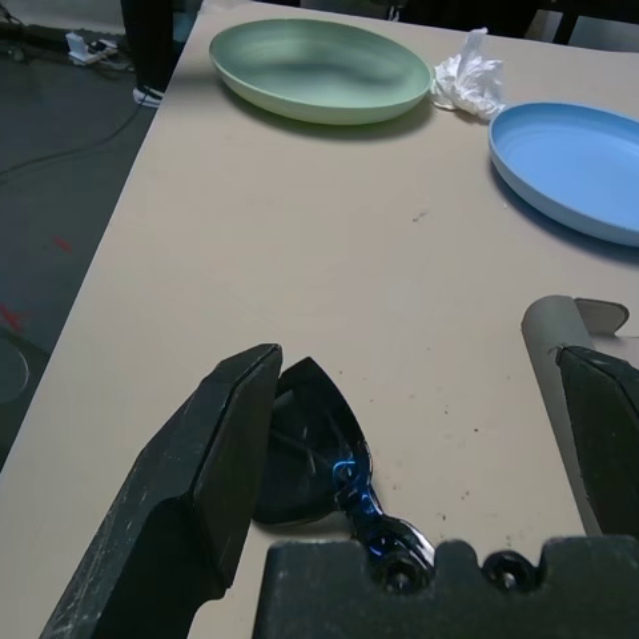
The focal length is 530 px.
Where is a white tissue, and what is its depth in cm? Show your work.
Pixel: (466, 83)
Opposite edges: (434, 79), (499, 73)
Size in the image = sqrt((499 - 434)^2 + (79 - 73)^2) = 65 px
Actual size: about 5.6 cm
Distance = focal length * actual size / size in the image = 530 * 5.6 / 65 = 45.7 cm
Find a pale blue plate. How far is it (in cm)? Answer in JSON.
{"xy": [605, 173], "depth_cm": 40.3}
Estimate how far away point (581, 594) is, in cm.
5.5
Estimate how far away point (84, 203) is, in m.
1.34
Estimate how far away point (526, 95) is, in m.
0.51
